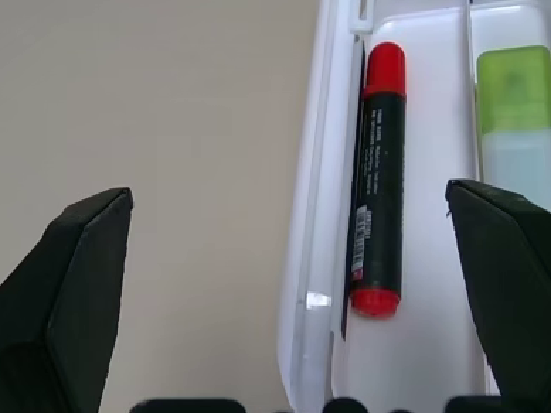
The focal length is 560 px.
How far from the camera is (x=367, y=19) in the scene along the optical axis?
0.495 feet

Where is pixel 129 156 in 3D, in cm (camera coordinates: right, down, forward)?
(-7.4, -2.5, 27.7)

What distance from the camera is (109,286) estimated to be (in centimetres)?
10.8

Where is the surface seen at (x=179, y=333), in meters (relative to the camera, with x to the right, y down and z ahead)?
(-0.039, 0.050, 0.222)

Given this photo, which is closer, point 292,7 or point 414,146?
point 414,146

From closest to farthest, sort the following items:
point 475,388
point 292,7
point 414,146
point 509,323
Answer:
point 509,323
point 475,388
point 414,146
point 292,7

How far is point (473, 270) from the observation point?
0.112 m

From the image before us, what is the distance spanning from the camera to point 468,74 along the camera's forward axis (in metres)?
0.245

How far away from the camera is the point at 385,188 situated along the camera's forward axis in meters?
0.215

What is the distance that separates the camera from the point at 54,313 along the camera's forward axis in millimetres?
81

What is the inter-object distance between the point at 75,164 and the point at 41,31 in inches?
5.05

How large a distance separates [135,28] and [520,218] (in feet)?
0.941

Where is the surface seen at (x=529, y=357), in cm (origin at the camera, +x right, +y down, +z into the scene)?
(4.0, 2.4, 9.1)

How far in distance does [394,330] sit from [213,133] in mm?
128

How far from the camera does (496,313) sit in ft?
0.334

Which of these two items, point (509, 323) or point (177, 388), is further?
point (177, 388)

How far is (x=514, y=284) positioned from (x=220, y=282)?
0.488ft

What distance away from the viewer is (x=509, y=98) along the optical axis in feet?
0.673

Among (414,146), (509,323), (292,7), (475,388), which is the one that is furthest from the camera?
(292,7)

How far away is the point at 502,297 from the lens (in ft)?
0.329

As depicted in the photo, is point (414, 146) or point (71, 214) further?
point (414, 146)

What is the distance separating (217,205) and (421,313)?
9.9cm

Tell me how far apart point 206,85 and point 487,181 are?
0.151 m
